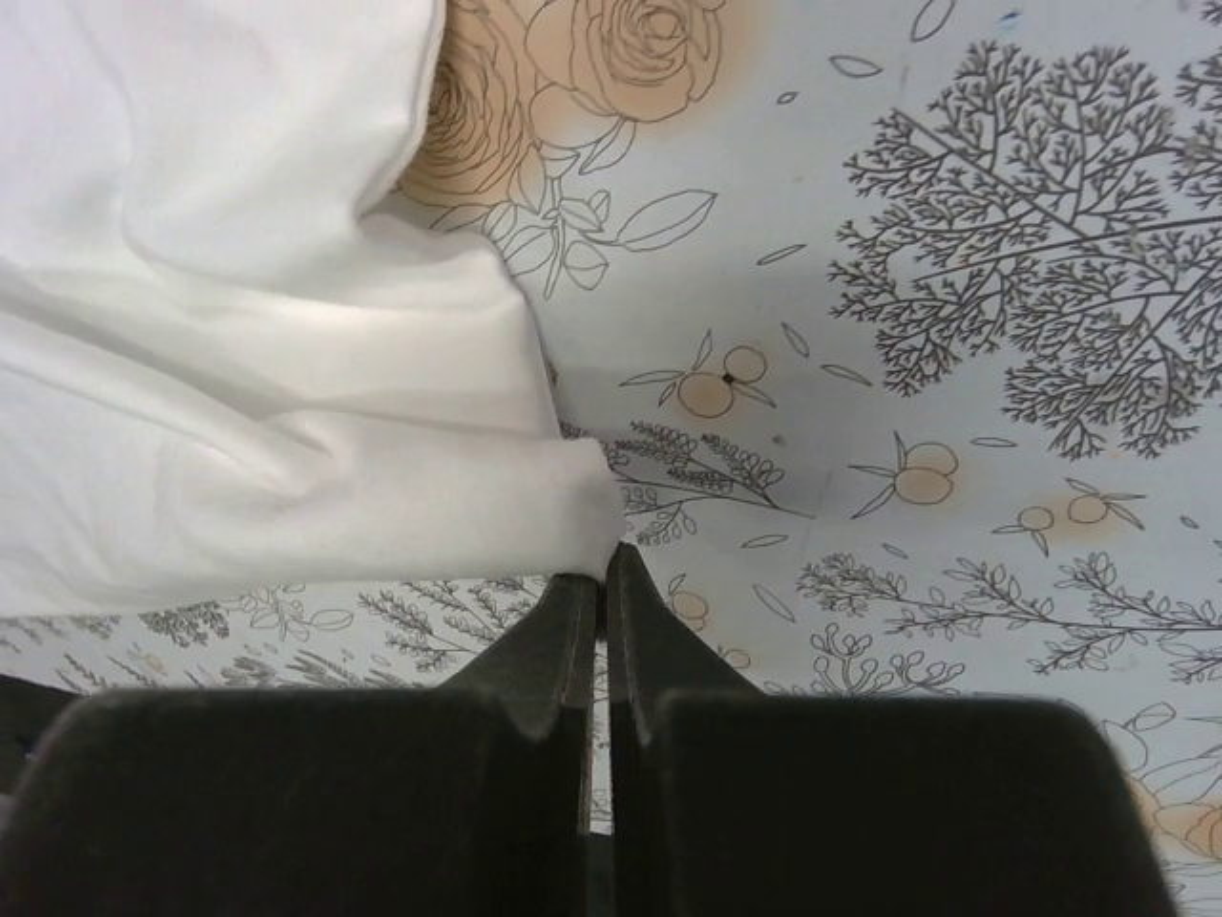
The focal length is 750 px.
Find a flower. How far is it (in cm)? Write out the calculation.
Location: (634, 58)
Edge pixels: (535, 61), (718, 61)
Apparent span = 718 - 535 = 183 px
True span: about 3.2 cm
Depth = focal length * true span / apparent span = 750 * 3.2 / 183 = 13.1 cm
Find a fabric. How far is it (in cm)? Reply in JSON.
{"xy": [264, 383], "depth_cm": 17.8}
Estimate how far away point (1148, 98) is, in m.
0.11
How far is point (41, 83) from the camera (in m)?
0.16
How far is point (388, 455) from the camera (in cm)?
16.3
